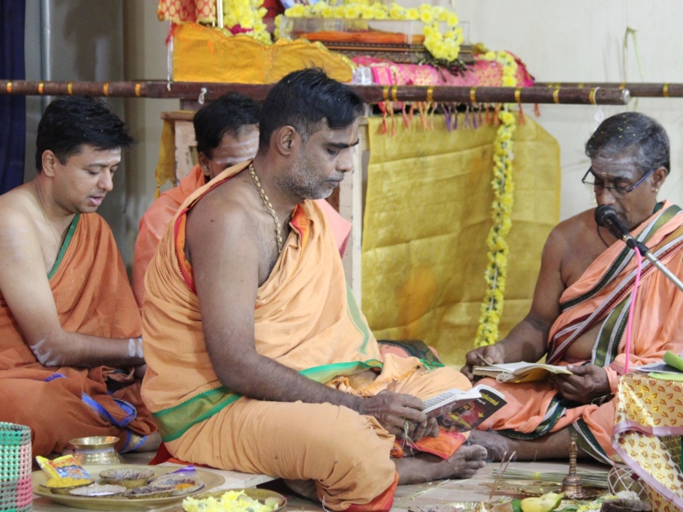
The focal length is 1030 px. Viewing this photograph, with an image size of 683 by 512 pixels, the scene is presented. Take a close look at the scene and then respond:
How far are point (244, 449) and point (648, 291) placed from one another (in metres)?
1.94

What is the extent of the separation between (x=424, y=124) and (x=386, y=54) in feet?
1.86

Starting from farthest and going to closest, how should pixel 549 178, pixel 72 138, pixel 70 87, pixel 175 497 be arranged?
pixel 549 178 > pixel 70 87 > pixel 72 138 > pixel 175 497

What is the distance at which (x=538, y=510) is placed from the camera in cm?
337

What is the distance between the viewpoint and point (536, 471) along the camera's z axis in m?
4.23

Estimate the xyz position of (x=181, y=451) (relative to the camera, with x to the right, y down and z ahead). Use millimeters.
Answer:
(-587, 719, 3777)

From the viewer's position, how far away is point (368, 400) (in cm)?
368

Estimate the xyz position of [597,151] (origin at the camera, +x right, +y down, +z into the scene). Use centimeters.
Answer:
(113, -47, 456)

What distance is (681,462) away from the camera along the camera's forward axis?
3076mm

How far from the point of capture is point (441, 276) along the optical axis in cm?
624

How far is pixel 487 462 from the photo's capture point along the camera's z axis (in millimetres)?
4389

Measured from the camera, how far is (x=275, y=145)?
148 inches

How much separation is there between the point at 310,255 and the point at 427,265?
2227 mm

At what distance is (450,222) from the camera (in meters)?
6.20

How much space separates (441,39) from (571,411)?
101 inches

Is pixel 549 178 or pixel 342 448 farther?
pixel 549 178

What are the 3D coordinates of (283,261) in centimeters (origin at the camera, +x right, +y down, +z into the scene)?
(-22, 2, 383)

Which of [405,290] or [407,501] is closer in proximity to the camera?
[407,501]

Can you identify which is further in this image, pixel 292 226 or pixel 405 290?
pixel 405 290

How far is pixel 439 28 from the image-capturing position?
6209 millimetres

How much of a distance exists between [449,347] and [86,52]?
314 cm

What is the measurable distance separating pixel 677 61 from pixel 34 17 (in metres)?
4.12

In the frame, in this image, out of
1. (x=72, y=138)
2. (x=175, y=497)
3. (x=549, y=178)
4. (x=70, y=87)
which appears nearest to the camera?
(x=175, y=497)
